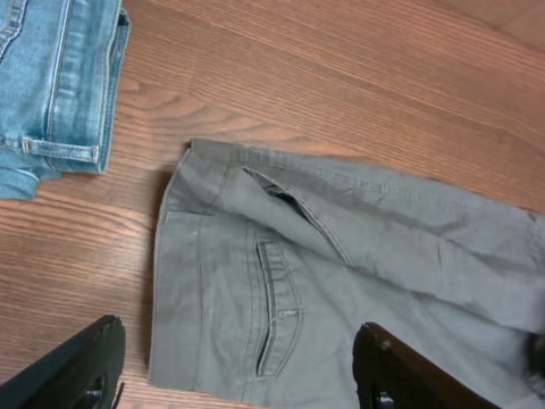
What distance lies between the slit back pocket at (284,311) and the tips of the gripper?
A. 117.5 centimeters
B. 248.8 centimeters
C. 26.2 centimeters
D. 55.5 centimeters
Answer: C
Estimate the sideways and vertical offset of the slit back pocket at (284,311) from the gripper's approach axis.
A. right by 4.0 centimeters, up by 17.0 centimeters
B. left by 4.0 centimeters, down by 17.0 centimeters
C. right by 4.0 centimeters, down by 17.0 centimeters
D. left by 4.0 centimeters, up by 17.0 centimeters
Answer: C
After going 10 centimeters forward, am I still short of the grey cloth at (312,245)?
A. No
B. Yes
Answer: B
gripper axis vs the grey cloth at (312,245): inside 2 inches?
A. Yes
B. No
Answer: B
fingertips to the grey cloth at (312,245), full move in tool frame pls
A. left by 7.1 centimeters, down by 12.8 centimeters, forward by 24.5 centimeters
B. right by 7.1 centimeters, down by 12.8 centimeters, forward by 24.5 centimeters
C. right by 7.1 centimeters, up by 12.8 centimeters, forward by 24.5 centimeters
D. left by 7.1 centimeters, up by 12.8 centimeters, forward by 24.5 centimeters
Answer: B
